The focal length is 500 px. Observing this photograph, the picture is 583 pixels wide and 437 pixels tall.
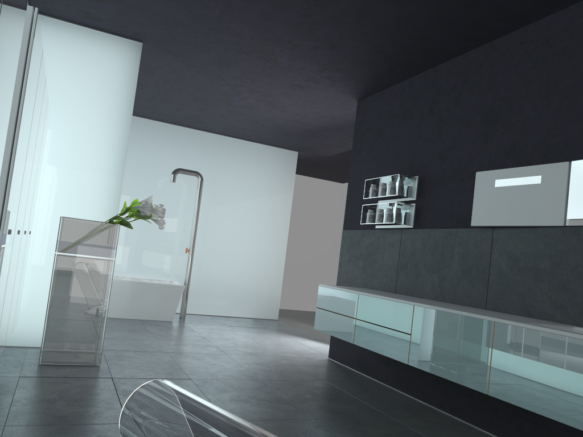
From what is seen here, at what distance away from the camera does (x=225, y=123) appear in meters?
9.65

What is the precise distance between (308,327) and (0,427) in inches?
303

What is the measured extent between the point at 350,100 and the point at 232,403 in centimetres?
480

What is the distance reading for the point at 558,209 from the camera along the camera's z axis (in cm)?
414

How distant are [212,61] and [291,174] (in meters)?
4.86

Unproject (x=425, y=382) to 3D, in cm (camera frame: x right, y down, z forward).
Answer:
(142, 162, 536)

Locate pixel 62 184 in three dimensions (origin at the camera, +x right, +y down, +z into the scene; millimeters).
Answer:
(-2648, -520, 5848)

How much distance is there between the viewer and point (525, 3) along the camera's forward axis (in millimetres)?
4388

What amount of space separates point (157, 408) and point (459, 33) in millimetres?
4831

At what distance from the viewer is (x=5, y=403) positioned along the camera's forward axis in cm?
381

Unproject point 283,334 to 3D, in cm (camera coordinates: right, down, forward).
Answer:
(-15, 188, 901)

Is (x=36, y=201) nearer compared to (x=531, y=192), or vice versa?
(x=531, y=192)

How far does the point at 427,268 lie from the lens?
18.2 feet

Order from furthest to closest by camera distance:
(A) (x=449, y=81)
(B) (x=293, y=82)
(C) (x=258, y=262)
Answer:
(C) (x=258, y=262) → (B) (x=293, y=82) → (A) (x=449, y=81)

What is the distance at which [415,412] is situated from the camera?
16.2 ft

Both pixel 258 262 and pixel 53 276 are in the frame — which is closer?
pixel 53 276

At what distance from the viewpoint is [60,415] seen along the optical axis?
370cm

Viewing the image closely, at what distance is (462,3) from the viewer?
4.51 m

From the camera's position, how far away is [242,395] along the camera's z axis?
15.8 ft

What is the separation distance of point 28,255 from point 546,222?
497 centimetres

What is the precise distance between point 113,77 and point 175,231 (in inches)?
178

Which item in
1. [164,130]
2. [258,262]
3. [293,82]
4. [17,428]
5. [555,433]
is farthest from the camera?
[258,262]
